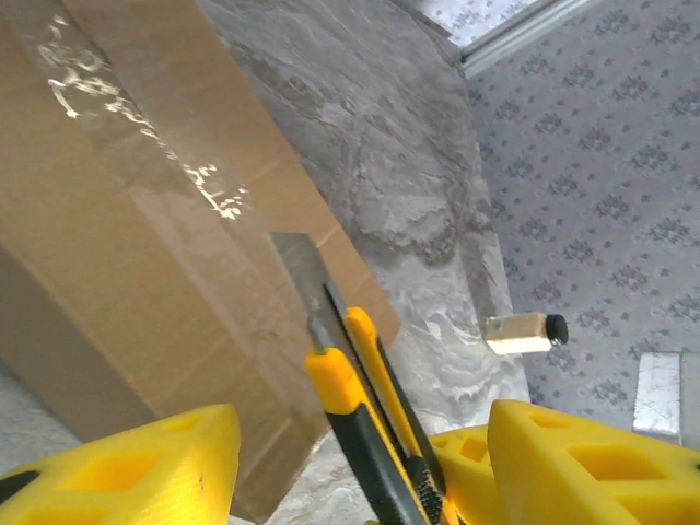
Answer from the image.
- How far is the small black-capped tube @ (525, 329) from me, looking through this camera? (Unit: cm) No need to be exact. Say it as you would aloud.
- fifty-nine centimetres
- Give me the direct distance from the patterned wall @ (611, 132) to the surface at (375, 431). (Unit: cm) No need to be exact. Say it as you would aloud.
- seventy-three centimetres
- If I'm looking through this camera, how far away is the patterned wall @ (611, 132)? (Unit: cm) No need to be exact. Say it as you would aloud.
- sixty-eight centimetres
